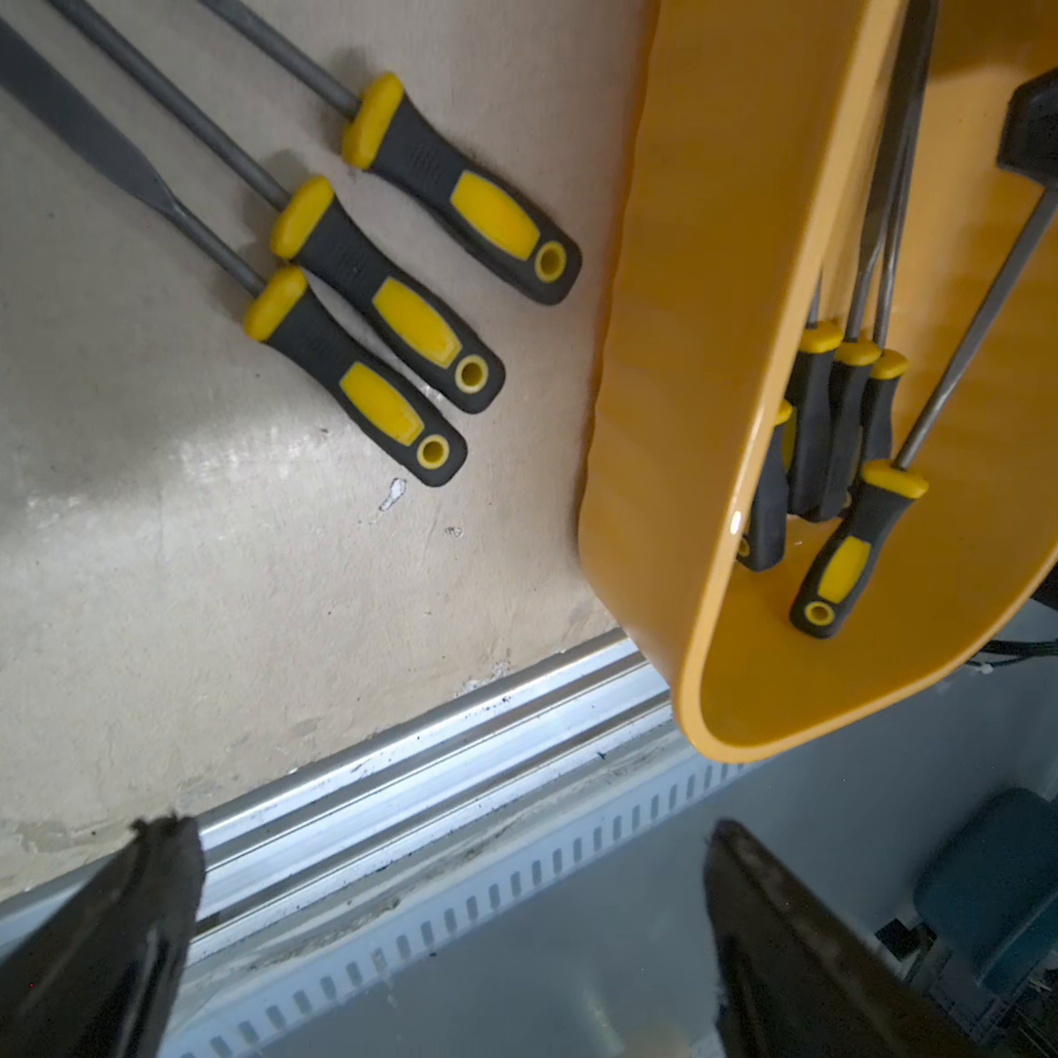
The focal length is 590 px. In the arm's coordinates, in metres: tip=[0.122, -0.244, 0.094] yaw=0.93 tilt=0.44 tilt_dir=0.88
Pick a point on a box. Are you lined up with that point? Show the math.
Box: at (712, 273)
Spot straight below the gripper: (326, 574)
Gap right in the picture ≈ 0.074 m
Gap up in the picture ≈ 0.074 m
Picture right, in the arm's axes = (cos(yaw), sin(yaw)) = (cos(0.93), sin(0.93)) = (0.598, 0.802)
Picture up, in the arm's axes = (-sin(yaw), cos(yaw)) = (-0.802, 0.598)
Move = gap right × picture right + gap up × picture up = 0.074 × (0.598, 0.802) + 0.074 × (-0.802, 0.598) = (-0.015, 0.104) m
Target = tip + move = (0.122, -0.244) + (-0.015, 0.104) = (0.107, -0.140) m
Length of the move = √((-0.015)² + 0.104²) = 0.105 m
Lined up (within 0.02 m)? 0.105 ≥ 0.02, so no
